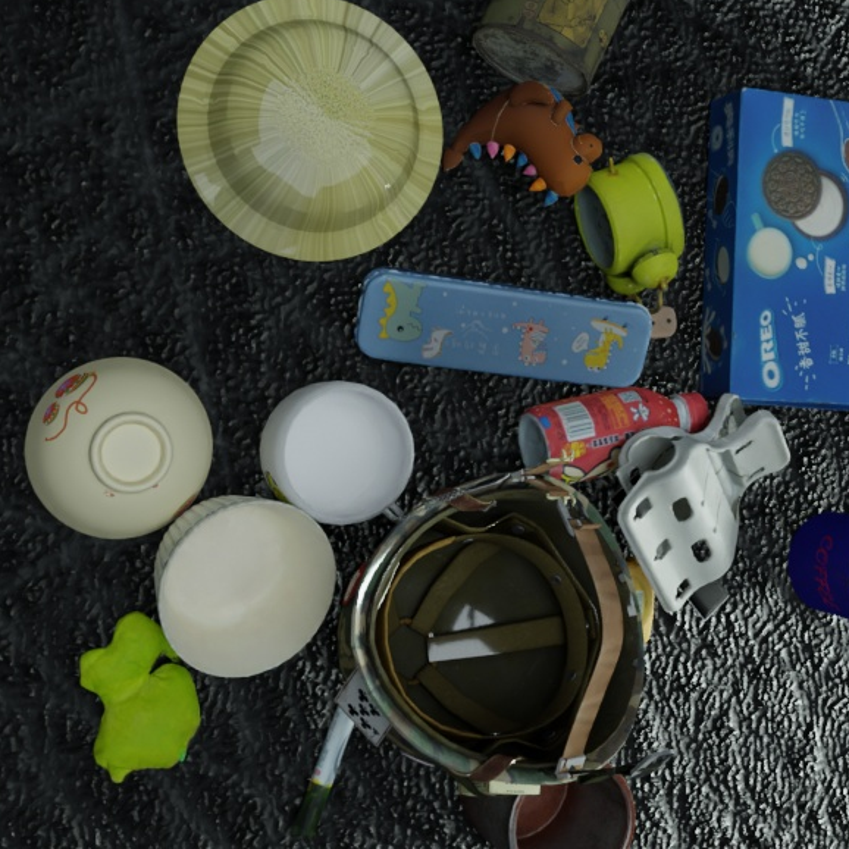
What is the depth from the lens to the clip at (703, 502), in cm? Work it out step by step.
Opposite edges: (721, 396), (721, 605)
Real size across the line of sight ≈ 14.9 cm
Apparent size = 605 − 396 = 209 px
Focal length ≈ 1350 px
Depth = focal length × real size / apparent size = 1350 × 14.9 / 209 = 96.2 cm
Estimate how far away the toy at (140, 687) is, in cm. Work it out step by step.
Opposite edges: (127, 614), (165, 768)
Real size across the line of sight ≈ 10.2 cm
Apparent size = √((165 − 127)² + (768 − 614)²) = 159 px
Depth = focal length × real size / apparent size = 1350 × 10.2 / 159 = 86.6 cm
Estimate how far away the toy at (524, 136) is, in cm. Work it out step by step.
Opposite edges: (469, 119), (599, 161)
Real size across the line of sight ≈ 9.6 cm
Apparent size = √((599 − 469)² + (161 − 119)²) = 137 px
Depth = focal length × real size / apparent size = 1350 × 9.6 / 137 = 94.6 cm
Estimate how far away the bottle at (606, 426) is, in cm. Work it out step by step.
Opposite edges: (519, 449), (710, 410)
Real size across the line of sight ≈ 14.1 cm
Apparent size = √((710 − 519)² + (449 − 410)²) = 195 px
Depth = focal length × real size / apparent size = 1350 × 14.1 / 195 = 97.6 cm
